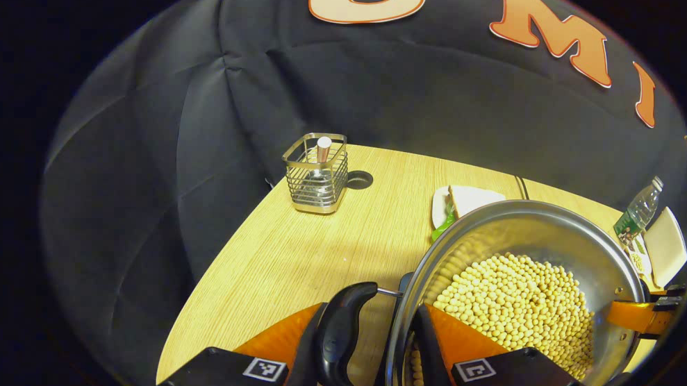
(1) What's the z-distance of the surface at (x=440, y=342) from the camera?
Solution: 7.2 cm
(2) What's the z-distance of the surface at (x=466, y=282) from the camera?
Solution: 15.0 cm
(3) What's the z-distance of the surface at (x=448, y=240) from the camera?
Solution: 13.7 cm
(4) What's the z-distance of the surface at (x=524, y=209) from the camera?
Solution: 14.7 cm
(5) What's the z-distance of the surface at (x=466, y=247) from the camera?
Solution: 15.4 cm
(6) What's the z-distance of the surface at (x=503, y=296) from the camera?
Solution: 13.2 cm
